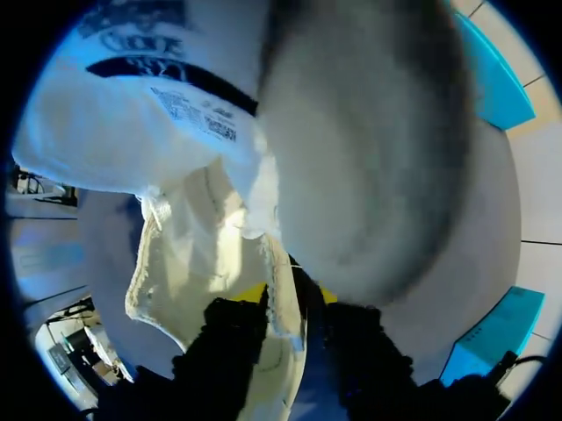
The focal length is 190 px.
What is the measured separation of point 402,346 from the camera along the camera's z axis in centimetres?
16.6

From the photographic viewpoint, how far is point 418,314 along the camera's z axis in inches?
6.56

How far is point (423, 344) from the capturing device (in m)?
0.167

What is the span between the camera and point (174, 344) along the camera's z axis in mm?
156
